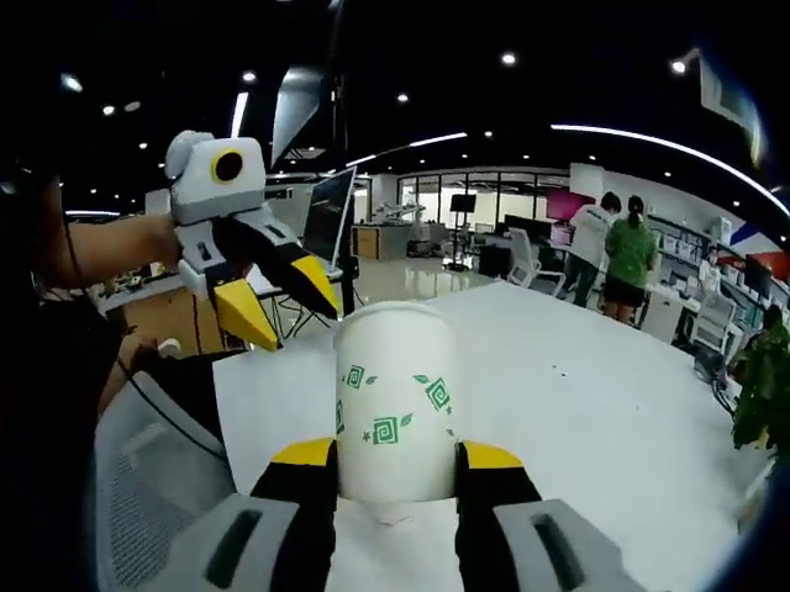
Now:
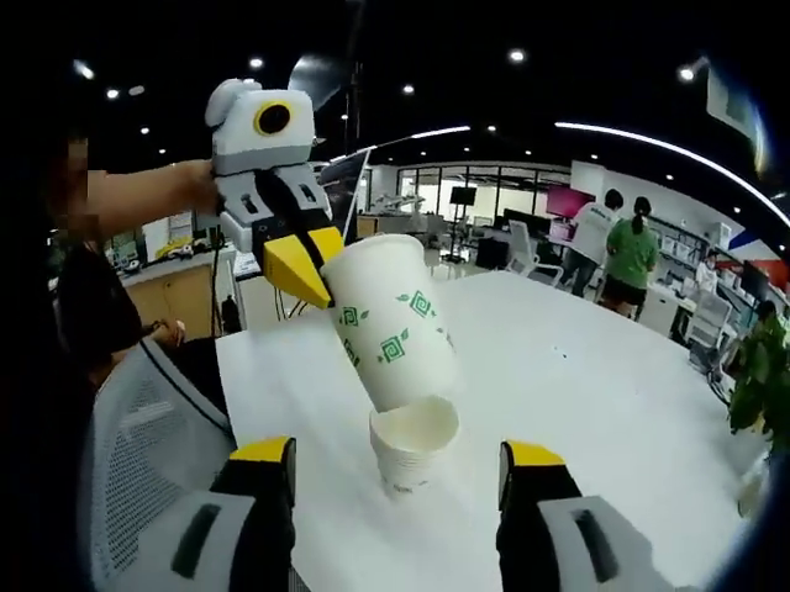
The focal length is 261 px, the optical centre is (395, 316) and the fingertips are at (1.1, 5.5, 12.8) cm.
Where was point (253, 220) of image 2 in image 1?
[206, 266]
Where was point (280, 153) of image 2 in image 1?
[237, 199]
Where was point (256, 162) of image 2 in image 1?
[214, 209]
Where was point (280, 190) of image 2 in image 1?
[244, 232]
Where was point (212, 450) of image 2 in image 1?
[209, 475]
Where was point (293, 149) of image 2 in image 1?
[248, 195]
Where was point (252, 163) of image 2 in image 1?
[211, 211]
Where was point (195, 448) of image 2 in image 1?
[195, 473]
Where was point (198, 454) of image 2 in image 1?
[194, 480]
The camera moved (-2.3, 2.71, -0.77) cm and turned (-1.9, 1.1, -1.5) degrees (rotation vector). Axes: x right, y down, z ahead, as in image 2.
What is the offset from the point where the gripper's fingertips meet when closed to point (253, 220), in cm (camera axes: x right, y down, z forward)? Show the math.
Match in image 1: (206, 266)
Lens distortion: too large to triangulate
Depth ≈ 13.5 cm
Right of the camera ≈ -8.7 cm
Down from the camera ≈ -5.9 cm
From the fingertips = (right, down, depth) - fingertips = (-8.7, -5.9, 13.5) - (1.1, 5.5, 12.8) = (-9.8, -11.4, 0.7) cm
Between the fingers? no
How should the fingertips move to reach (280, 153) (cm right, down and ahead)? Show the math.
Match in image 1: (237, 199)
Lens distortion: too large to triangulate
Depth ≈ 15.4 cm
Right of the camera ≈ -8.7 cm
Down from the camera ≈ -12.3 cm
From the fingertips = (right, down, depth) - fingertips = (-8.7, -12.3, 15.4) - (1.1, 5.5, 12.8) = (-9.8, -17.8, 2.6) cm
Between the fingers? no
